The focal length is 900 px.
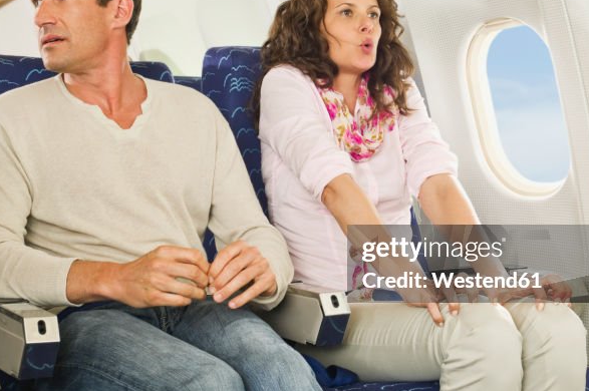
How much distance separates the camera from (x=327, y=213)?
8.67 ft

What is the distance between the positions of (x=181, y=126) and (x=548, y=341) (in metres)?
1.08

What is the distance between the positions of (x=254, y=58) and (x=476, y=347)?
1.21 m

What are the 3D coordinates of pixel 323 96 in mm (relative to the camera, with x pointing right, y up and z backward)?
(89, 303, -2766)

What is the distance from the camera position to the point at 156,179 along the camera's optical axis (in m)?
2.22

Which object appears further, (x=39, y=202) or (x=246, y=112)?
(x=246, y=112)

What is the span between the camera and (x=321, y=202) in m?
2.60

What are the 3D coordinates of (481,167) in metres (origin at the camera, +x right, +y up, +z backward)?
(0.77, 0.12, -3.80)

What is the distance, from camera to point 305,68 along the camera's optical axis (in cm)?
275

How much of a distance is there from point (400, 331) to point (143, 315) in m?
0.67

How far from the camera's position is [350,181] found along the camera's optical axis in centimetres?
253

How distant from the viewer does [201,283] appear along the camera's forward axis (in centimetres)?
194

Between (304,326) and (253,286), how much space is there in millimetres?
198

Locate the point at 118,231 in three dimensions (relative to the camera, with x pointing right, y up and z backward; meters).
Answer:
(-0.42, -0.09, -2.16)

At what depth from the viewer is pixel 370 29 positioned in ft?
9.51

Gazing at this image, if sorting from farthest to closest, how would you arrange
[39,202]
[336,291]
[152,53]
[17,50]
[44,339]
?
1. [17,50]
2. [152,53]
3. [336,291]
4. [39,202]
5. [44,339]

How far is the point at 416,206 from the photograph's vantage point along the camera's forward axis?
156 inches

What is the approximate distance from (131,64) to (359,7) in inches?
30.7

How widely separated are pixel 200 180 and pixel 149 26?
14.4 ft

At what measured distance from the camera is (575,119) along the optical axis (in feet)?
10.7

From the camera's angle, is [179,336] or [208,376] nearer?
[208,376]

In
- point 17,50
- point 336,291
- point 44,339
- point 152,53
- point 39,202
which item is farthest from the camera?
point 17,50
